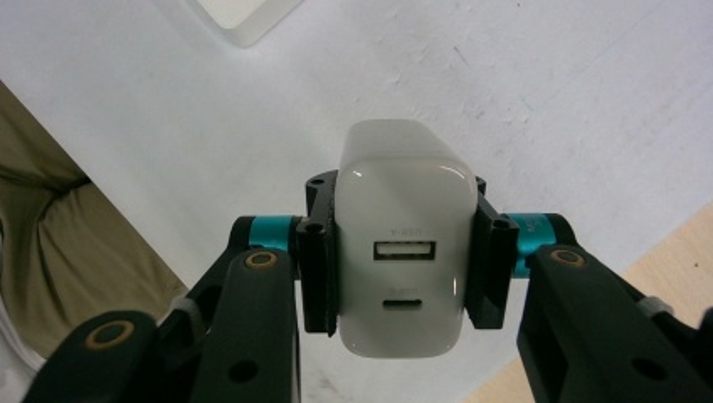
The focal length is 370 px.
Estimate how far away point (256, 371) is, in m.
0.050
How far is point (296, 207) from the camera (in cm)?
24.2
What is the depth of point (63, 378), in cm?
4.8
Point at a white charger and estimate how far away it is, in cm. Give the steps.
Position in the image: (407, 187)
Opposite edges: (337, 238), (470, 238)
Span in the image = 470 - 337 = 133 px
True span ≈ 3.2 cm
Distance from the camera = focal length · true span / span in the image = 370 · 3.2 / 133 = 8.9 cm
